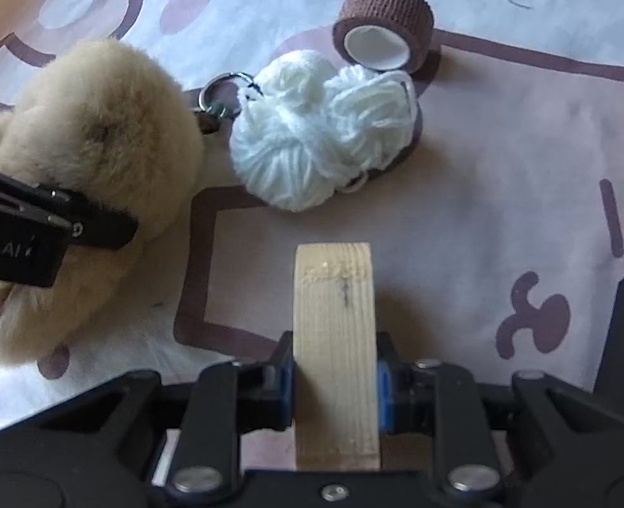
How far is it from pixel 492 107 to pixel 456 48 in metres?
0.040

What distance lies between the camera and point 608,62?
20.1 cm

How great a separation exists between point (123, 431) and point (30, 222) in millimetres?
71

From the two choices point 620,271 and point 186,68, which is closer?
point 620,271

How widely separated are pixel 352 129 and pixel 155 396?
118 mm

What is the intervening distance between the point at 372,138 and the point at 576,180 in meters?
0.097

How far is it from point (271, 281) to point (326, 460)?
0.307 ft

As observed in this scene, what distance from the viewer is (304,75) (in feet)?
0.542

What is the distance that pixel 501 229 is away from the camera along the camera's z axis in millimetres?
184

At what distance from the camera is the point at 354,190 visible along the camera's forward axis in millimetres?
196

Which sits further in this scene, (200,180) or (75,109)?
(200,180)

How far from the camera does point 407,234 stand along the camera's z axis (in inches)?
7.47

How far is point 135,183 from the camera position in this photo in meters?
0.169

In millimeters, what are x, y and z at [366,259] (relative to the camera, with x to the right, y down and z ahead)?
(15, 1, 130)

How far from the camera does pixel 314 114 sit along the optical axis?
6.59 inches

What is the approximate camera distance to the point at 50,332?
0.163 m

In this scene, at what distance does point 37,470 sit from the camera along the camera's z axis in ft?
0.177

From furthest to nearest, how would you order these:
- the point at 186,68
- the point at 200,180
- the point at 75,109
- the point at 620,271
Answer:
the point at 186,68 > the point at 200,180 > the point at 620,271 > the point at 75,109

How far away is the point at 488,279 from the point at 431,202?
40mm

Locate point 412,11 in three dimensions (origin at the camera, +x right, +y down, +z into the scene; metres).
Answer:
(0.043, -0.104, 0.182)

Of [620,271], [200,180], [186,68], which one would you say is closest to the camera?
[620,271]

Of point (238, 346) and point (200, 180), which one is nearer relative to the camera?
point (238, 346)

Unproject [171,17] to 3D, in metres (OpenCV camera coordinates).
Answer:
(-0.087, -0.140, 0.250)
